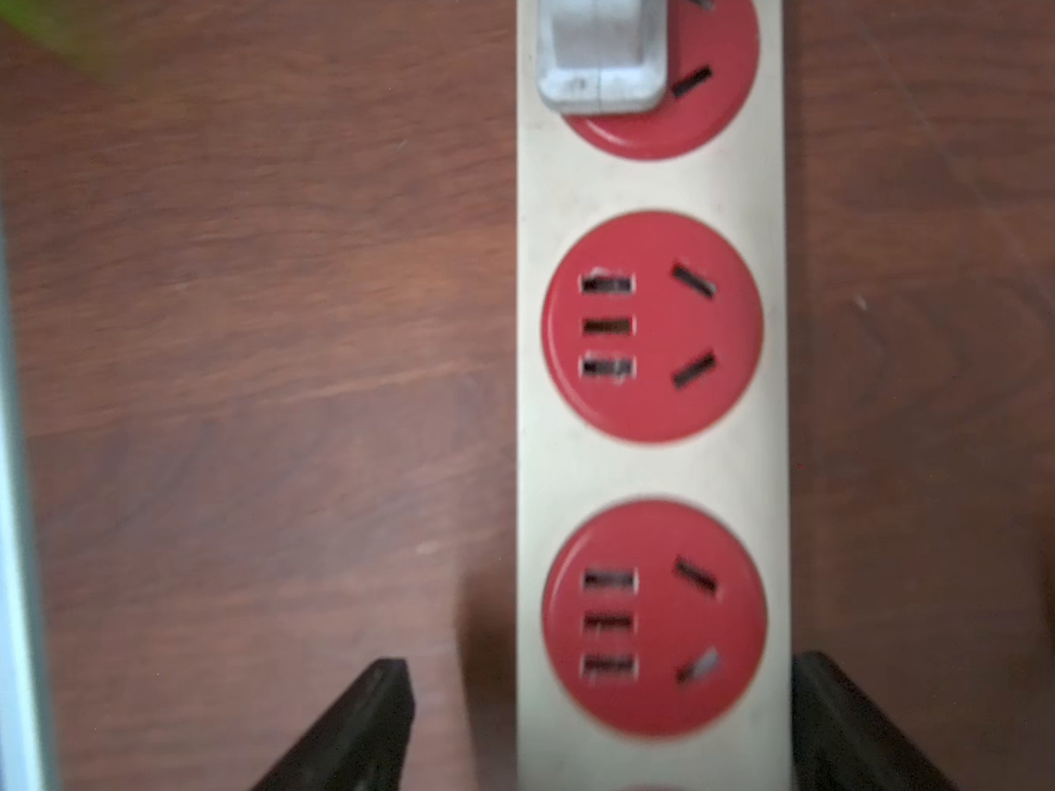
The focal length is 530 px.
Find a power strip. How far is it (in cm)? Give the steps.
Location: (718, 470)
Opposite edges: (517, 398), (786, 396)
Size in the image = √((786 − 517)² + (398 − 396)²) = 269 px
Real size ≈ 4.5 cm
Distance from the camera = focal length × real size ÷ size in the image = 530 × 4.5 ÷ 269 = 8.9 cm
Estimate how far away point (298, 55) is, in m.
0.114
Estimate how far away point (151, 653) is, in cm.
11.6
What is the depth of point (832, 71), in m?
0.111
